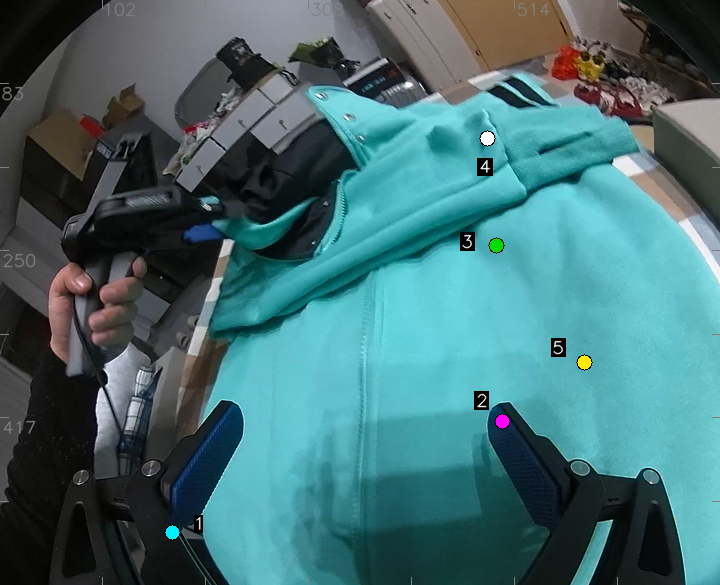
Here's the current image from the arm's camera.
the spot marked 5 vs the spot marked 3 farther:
the spot marked 3
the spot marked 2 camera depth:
9.3 centimeters
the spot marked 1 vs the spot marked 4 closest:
the spot marked 1
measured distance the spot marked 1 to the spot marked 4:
26.4 centimeters
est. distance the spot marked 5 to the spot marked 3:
9.8 centimeters
